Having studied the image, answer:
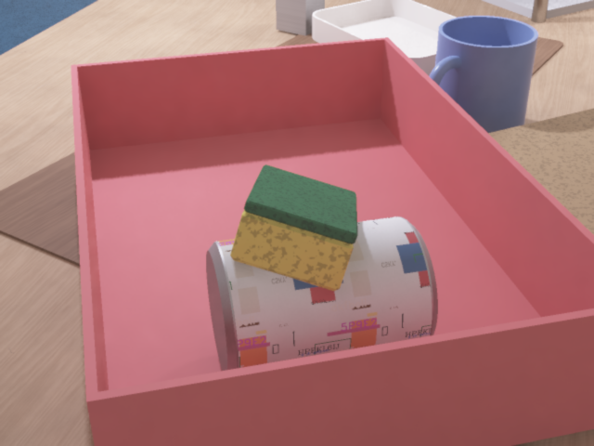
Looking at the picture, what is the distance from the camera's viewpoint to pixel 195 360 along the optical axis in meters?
0.453

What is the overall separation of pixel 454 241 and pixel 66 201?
0.283 meters

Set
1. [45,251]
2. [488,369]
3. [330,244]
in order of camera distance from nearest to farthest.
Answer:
1. [488,369]
2. [330,244]
3. [45,251]

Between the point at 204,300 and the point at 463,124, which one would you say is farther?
the point at 463,124

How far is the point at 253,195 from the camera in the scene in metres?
0.404

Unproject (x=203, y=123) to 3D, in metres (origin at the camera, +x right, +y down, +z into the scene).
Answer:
(-0.078, -0.083, 0.686)

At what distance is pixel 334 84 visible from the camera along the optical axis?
69.7cm

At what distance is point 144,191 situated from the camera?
615 millimetres

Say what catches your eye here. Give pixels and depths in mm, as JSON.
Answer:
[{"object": "sponge", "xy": [297, 228], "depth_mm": 396}, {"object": "can", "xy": [317, 315], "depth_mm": 403}]

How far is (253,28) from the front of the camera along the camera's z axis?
37.50 inches

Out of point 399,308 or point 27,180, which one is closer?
point 399,308

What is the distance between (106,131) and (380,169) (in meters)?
0.225

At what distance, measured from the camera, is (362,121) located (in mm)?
721

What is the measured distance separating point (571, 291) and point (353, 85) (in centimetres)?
31.4

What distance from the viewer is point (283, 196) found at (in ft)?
1.375

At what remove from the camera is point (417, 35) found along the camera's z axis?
91.3 centimetres

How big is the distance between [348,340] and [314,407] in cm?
6.2

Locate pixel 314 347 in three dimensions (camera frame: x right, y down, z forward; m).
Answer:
(0.009, 0.062, 0.409)
